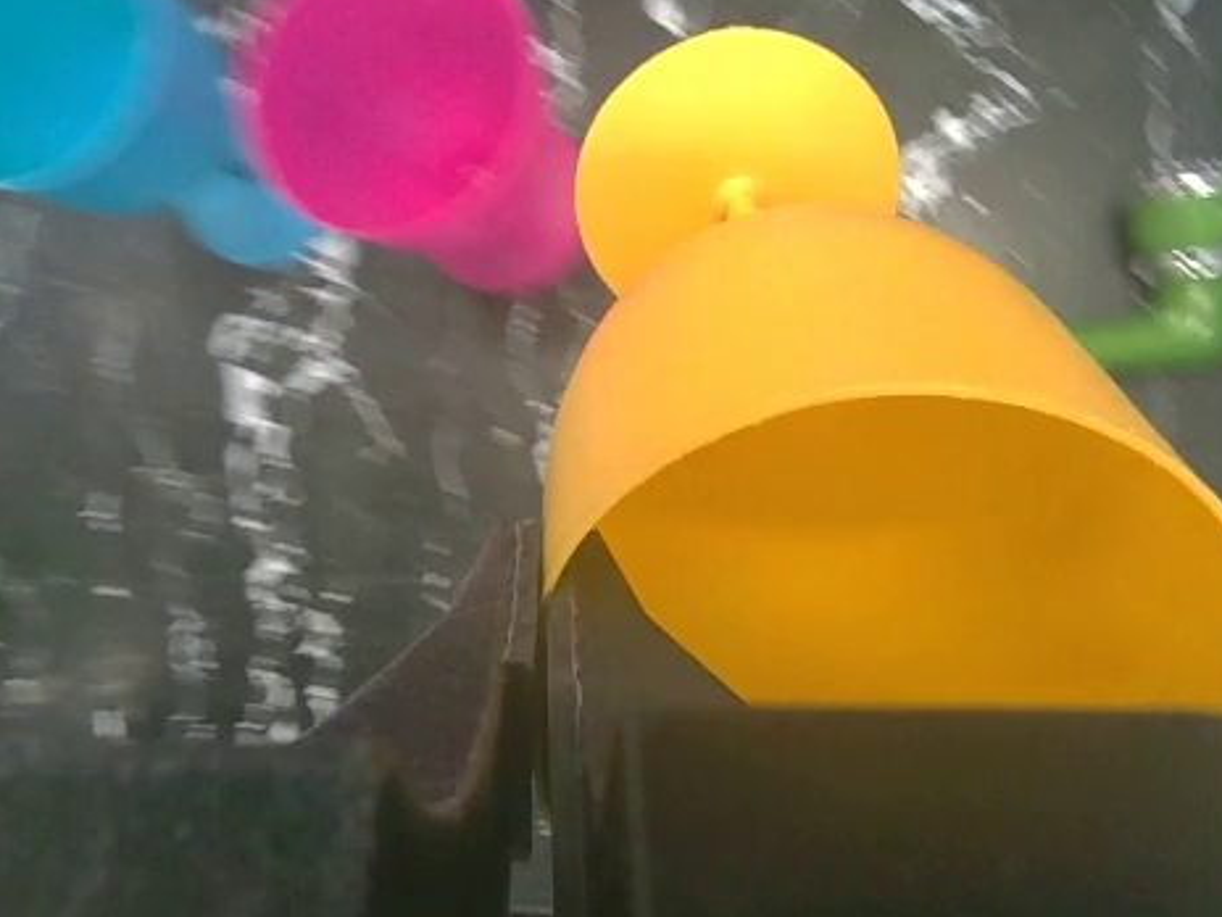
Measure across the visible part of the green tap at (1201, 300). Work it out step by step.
Real span ≈ 6.4 cm
Edges: (1196, 368), (1211, 189)
Span in the image = √((1211 - 1196)² + (368 - 189)²) = 180 px
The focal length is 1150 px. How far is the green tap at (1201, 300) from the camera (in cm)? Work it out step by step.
Distance from the camera = focal length × real span / span in the image = 1150 × 6.4 / 180 = 40.9 cm
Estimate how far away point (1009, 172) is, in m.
0.44
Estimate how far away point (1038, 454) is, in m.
0.15
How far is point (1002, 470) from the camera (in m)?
0.16
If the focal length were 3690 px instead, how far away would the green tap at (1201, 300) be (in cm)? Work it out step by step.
Distance from the camera = focal length × real span / span in the image = 3690 × 6.4 / 180 = 131.2 cm
